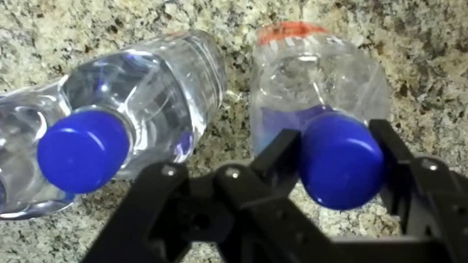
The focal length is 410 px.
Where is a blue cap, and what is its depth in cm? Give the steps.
Location: (83, 147)
Edge pixels: (51, 182), (116, 116)
Apparent size = sqrt((116 - 51)**2 + (182 - 116)**2) = 93 px
True size ~ 3.4 cm
Distance from the camera = focal length * true size / apparent size = 410 * 3.4 / 93 = 15.0 cm
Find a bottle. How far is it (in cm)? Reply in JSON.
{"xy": [319, 86], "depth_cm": 18.9}
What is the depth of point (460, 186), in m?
0.122
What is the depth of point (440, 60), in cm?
31.1
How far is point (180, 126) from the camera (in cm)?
20.1
